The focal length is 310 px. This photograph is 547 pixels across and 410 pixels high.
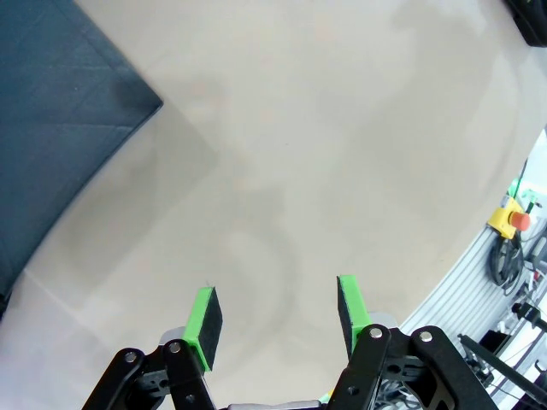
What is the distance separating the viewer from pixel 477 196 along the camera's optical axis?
1.216 feet

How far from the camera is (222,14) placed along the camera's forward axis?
0.235m

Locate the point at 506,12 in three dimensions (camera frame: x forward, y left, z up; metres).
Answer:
(0.317, -0.371, 0.316)

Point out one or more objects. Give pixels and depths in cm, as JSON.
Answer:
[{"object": "red emergency stop button", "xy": [519, 220], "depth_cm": 49.5}]

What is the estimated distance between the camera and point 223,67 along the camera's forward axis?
0.249 meters

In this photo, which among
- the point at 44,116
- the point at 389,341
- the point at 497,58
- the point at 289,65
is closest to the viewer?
the point at 389,341

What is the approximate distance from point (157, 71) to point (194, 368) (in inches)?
9.30

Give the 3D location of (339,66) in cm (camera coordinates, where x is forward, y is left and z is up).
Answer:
(27.6, -6.4, 14.0)

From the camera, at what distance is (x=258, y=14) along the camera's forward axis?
24.3 centimetres

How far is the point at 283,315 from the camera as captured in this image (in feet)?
1.074

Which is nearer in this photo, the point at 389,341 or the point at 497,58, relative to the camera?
the point at 389,341

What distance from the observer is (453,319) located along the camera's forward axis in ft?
2.086

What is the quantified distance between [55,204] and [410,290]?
1.317 feet

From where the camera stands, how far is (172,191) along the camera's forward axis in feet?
0.865

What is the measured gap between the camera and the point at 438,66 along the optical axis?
305 mm

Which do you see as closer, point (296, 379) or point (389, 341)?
point (389, 341)

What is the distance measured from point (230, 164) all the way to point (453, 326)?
2.277 feet

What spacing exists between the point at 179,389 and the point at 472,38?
46.8 cm
